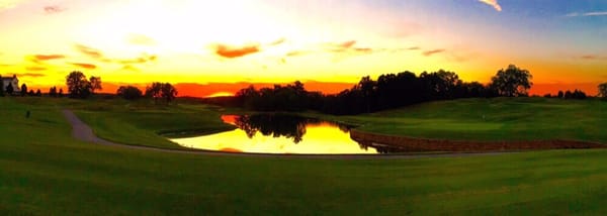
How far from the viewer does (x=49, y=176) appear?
13828 millimetres

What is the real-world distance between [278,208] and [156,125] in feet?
202

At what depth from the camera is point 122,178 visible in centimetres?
1500

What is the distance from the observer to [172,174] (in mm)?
16875

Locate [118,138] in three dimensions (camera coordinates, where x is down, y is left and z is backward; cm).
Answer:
(212, 1267, -3659)

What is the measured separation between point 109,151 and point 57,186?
948 cm

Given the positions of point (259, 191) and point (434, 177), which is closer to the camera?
point (259, 191)

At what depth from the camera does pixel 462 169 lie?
19.0m

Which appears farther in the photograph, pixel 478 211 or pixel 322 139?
pixel 322 139

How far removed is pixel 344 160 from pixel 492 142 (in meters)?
22.8

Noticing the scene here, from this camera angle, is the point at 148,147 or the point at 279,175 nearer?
the point at 279,175

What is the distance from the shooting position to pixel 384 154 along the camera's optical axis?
25047mm

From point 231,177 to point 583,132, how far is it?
37.1 m

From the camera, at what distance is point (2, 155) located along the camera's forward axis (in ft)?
53.4

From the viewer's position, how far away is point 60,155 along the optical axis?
18031 millimetres

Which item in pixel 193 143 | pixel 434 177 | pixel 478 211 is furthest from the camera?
pixel 193 143

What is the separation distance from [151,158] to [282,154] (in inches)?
286

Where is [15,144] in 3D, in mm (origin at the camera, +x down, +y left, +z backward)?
(1378, 10738, -19891)

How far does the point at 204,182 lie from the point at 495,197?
8137mm

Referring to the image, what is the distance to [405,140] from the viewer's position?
48.1 meters

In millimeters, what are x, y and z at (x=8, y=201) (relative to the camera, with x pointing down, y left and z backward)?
(1850, 5829, -10539)

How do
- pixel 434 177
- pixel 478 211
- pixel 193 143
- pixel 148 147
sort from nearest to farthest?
pixel 478 211, pixel 434 177, pixel 148 147, pixel 193 143

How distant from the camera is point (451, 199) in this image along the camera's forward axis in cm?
1306
